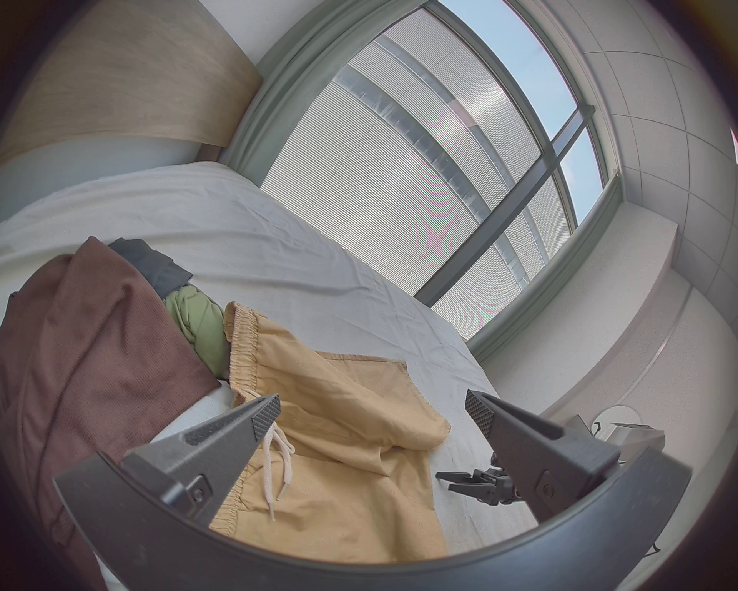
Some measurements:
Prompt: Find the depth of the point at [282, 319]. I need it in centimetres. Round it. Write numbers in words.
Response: Thirty-seven centimetres

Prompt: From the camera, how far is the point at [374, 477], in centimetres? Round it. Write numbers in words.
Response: Twenty-two centimetres

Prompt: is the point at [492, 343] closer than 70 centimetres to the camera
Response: No

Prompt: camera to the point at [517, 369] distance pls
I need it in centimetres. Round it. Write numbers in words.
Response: One hundred sixty-one centimetres

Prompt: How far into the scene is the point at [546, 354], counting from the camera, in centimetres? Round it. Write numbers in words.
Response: One hundred forty-five centimetres

